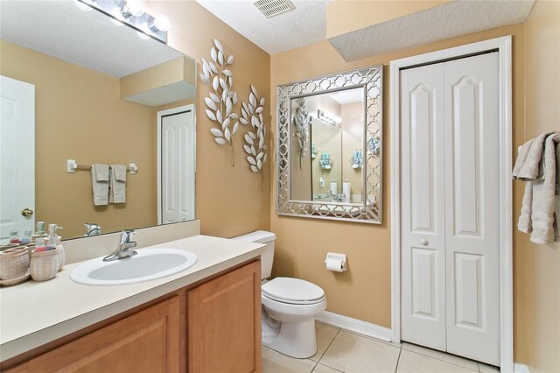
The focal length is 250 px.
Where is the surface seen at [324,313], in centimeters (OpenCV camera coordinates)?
(39, 113, 224)

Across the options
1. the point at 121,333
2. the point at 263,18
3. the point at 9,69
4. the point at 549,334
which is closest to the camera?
the point at 121,333

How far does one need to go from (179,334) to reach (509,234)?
1962 millimetres

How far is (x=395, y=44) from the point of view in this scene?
1.82m

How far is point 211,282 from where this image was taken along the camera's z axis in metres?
1.13

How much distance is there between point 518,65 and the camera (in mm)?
1605

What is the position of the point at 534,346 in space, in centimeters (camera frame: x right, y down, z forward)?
(145, 91, 145)

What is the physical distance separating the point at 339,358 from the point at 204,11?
8.71 feet

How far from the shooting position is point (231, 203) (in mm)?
2086

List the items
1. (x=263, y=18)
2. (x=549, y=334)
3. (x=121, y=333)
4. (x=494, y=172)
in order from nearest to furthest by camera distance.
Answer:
(x=121, y=333) < (x=549, y=334) < (x=494, y=172) < (x=263, y=18)

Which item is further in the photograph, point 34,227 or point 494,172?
point 494,172

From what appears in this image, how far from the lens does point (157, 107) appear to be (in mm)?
1545

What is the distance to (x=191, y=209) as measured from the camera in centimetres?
174

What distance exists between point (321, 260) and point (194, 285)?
1.43 metres

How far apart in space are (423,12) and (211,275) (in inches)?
72.4

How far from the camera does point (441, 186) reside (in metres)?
1.80

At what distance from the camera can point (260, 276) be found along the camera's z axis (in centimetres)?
145

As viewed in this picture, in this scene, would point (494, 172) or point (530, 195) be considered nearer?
point (530, 195)

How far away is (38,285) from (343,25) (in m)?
2.05

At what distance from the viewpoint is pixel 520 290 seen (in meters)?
1.60

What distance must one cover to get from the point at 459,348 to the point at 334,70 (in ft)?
7.56

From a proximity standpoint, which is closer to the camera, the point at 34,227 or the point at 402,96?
the point at 34,227

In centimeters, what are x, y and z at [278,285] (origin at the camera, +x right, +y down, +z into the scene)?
(-1, 76, 193)
